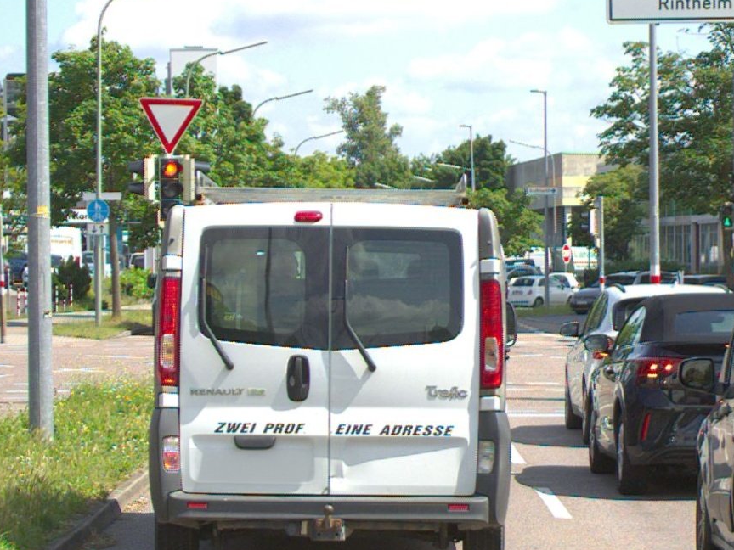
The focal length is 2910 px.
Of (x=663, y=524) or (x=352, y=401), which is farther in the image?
(x=663, y=524)

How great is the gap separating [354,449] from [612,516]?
17.2 feet

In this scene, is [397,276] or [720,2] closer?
[397,276]

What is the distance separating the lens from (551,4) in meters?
38.3

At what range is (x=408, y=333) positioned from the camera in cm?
1703

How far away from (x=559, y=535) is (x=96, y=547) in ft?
10.7

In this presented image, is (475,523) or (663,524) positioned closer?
(475,523)

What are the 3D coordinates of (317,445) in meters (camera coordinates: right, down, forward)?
(-0.25, 0.86, 14.74)

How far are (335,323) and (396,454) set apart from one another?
2.39ft

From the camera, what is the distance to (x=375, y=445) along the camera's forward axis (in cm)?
1473

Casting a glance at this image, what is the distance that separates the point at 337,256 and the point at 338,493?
3.93ft

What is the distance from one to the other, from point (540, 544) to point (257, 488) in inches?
126

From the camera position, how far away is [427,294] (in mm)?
16897

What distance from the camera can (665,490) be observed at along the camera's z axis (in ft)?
70.6

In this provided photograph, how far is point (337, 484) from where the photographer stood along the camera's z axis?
48.4 feet

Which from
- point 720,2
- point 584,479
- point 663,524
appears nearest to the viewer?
point 663,524

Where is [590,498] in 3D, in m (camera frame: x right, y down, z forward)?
(1.63, 1.62, 21.16)

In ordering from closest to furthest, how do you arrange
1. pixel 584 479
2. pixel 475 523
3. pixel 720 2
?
pixel 475 523 → pixel 584 479 → pixel 720 2

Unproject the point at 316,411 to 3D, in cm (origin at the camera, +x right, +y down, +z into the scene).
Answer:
(-26, 68, 1473)

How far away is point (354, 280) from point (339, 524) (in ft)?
4.05

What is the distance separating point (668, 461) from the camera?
20.9 m

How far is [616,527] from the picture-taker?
61.9 feet

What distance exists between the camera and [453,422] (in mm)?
14755
